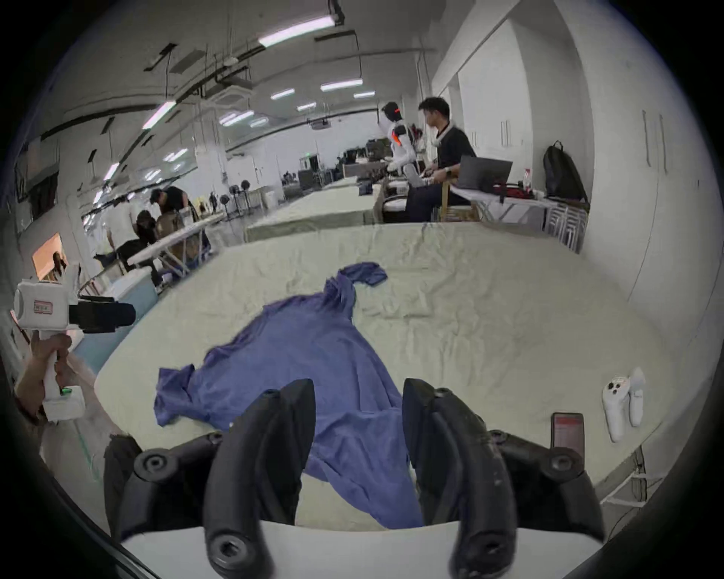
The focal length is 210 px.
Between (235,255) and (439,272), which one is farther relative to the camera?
(235,255)

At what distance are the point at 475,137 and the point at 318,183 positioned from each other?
588.3 centimetres

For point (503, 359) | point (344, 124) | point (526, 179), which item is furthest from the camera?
point (344, 124)

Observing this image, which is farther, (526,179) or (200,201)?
(200,201)

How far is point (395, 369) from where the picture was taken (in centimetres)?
37.6

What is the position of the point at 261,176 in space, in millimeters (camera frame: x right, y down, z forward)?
(-3537, -4026, 6310)

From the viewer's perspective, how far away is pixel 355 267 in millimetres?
672

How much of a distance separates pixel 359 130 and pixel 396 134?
5.672 meters

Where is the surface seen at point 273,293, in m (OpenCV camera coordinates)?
(-0.287, 0.008, 0.654)

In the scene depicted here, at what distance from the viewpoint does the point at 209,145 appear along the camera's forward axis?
5.445 metres

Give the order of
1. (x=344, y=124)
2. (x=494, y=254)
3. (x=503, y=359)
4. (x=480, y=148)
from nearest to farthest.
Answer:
1. (x=503, y=359)
2. (x=494, y=254)
3. (x=480, y=148)
4. (x=344, y=124)

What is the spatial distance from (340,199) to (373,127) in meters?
6.084

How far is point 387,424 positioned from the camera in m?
0.260

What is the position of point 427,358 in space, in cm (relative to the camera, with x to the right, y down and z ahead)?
(12.4, 13.0, 38.5)

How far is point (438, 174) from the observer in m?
1.354

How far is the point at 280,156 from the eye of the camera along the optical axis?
6280 millimetres

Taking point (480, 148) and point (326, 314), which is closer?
point (326, 314)

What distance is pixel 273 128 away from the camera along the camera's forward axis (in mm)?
5789

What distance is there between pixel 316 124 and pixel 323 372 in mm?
8228

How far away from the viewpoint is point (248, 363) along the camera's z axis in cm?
41.7

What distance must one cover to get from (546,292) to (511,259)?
212mm

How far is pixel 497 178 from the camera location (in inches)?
37.71

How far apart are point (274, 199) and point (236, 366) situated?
279.31 inches
